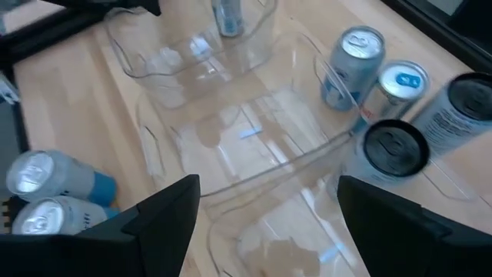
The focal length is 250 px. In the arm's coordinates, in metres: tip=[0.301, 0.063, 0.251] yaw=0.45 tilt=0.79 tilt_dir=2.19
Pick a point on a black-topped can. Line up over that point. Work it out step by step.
Black-topped can: at (390, 155)
Spot straight below the gripper: (286, 229)
Error right in the image ≈ 0.096 m
Error up in the image ≈ 0.048 m
Image right, in the arm's axes = (cos(yaw), sin(yaw)) = (cos(0.45), sin(0.45)) = (0.900, 0.435)
Image up, in the arm's axes = (-sin(yaw), cos(yaw)) = (-0.435, 0.900)
Move = error right * image right + error up * image up = 0.096 * (0.900, 0.435) + 0.048 * (-0.435, 0.900) = (0.066, 0.085) m
New position = tip + move = (0.301, 0.063) + (0.066, 0.085) = (0.367, 0.148) m
Length of the move = sqrt(0.066^2 + 0.085^2) = 0.108 m
Lined up to begin with (within 0.02 m)? 0.108 >= 0.02, so no
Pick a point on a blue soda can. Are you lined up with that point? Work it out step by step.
Blue soda can: at (47, 174)
Spot straight below the gripper: (286, 229)
Error right in the image ≈ -0.264 m
Error up in the image ≈ 0.050 m
Image right, in the arm's axes = (cos(yaw), sin(yaw)) = (cos(0.45), sin(0.45)) = (0.900, 0.435)
Image up, in the arm's axes = (-sin(yaw), cos(yaw)) = (-0.435, 0.900)
Move = error right * image right + error up * image up = -0.264 * (0.900, 0.435) + 0.050 * (-0.435, 0.900) = (-0.259, -0.070) m
New position = tip + move = (0.301, 0.063) + (-0.259, -0.070) = (0.042, -0.007) m
Length of the move = sqrt((-0.259)^2 + (-0.070)^2) = 0.268 m
Lined up (within 0.02 m)? 0.268 >= 0.02, so no
